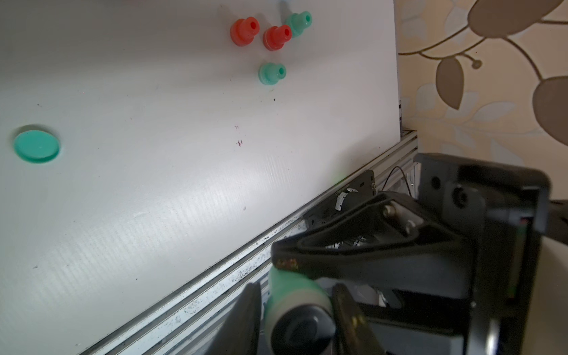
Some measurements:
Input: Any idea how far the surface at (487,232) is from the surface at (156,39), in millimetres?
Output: approx. 302 millimetres
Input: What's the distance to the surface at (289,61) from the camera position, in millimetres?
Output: approx. 327 millimetres
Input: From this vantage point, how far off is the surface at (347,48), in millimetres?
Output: approx. 386 millimetres
